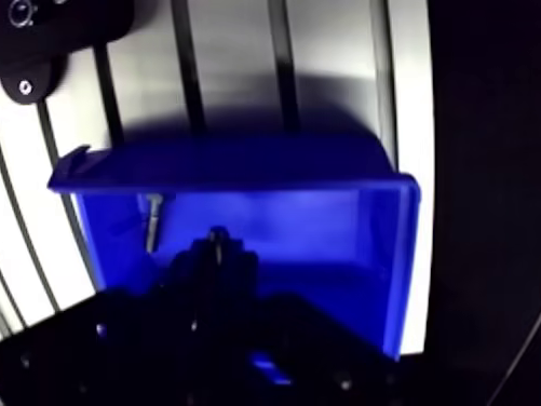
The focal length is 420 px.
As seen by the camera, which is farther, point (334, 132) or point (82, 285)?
point (82, 285)

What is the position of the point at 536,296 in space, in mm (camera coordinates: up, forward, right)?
(-348, 1293, 994)

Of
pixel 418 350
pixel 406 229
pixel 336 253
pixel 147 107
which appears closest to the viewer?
pixel 406 229

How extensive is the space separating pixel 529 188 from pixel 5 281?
1332mm

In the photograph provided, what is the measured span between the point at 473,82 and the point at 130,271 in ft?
3.49

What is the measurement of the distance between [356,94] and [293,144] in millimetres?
44

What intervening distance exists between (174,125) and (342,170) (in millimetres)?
107

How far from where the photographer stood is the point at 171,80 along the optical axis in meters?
0.21

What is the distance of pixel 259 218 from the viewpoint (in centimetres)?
23.6

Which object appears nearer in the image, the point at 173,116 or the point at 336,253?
the point at 173,116

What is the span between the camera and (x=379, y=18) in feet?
0.63

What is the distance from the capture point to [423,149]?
20.9 centimetres

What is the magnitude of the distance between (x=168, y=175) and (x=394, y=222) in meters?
0.09

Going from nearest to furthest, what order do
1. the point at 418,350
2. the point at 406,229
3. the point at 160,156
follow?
the point at 406,229
the point at 160,156
the point at 418,350

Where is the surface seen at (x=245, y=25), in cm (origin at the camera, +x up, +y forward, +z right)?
(8.9, 19.4, -1.3)

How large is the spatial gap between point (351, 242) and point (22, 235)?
0.760 feet

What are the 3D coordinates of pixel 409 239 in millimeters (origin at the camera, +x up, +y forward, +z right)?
(-14, 151, 53)

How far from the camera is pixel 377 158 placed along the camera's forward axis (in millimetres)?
168

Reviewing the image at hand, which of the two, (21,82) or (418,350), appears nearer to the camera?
(21,82)

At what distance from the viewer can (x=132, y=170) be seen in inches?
6.82

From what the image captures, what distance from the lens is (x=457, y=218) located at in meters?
1.18

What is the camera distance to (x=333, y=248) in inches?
9.39

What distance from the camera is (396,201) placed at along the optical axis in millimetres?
152
